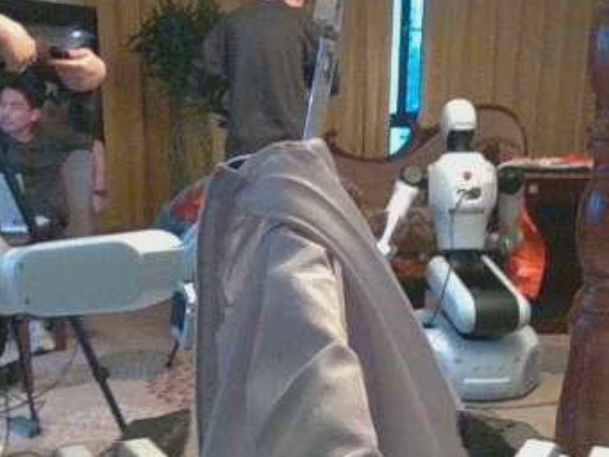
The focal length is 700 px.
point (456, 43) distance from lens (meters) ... 4.951
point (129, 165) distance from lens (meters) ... 4.778
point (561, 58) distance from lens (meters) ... 5.008
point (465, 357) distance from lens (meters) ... 2.570
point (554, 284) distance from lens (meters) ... 3.423
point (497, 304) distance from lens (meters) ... 2.533
